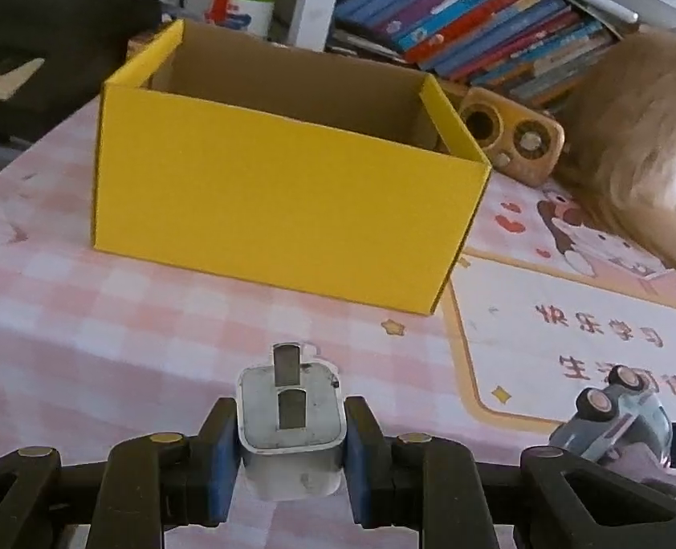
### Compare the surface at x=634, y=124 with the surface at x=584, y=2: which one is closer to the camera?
Should be the surface at x=634, y=124.

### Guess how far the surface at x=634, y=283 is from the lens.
Around 56.3 cm.

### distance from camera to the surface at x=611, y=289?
It's about 53.3 cm away.

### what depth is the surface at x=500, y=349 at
The surface at x=500, y=349 sits about 40.7 cm away.

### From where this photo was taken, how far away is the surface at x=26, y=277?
Its depth is about 33.4 cm.

